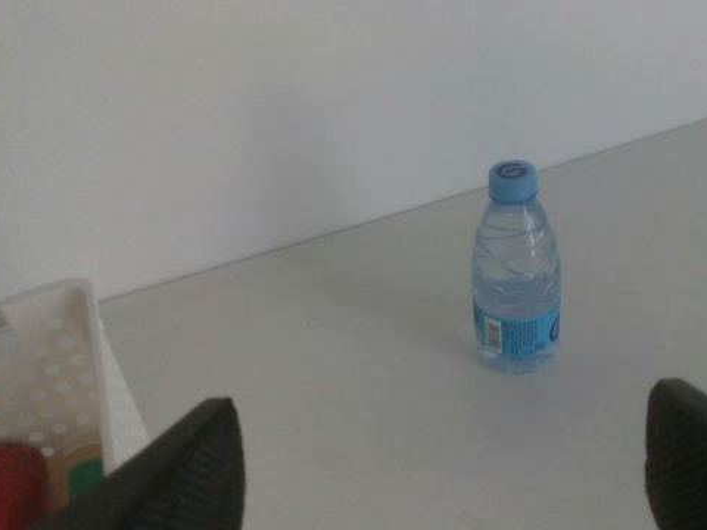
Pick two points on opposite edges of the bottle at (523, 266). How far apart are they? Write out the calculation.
Real size ≈ 6.1 cm
Opposite edges: (472, 266), (560, 266)
Size in the image = 560 - 472 = 88 px
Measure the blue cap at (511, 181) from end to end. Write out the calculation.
Real size ≈ 3.0 cm
Opposite edges: (489, 181), (536, 181)
Size in the image = 536 - 489 = 47 px
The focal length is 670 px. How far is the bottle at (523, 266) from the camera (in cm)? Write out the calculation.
Distance from the camera = focal length * real size / size in the image = 670 * 6.1 / 88 = 46.4 cm
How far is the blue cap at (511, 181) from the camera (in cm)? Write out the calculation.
Distance from the camera = focal length * real size / size in the image = 670 * 3.0 / 47 = 42.8 cm
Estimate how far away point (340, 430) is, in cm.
48.2
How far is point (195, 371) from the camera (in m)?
0.545
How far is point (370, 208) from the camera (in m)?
0.684
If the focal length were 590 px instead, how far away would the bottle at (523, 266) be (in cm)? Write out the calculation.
Distance from the camera = focal length * real size / size in the image = 590 * 6.1 / 88 = 40.9 cm
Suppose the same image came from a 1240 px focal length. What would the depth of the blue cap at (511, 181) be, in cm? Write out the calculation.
Distance from the camera = focal length * real size / size in the image = 1240 * 3.0 / 47 = 79.1 cm
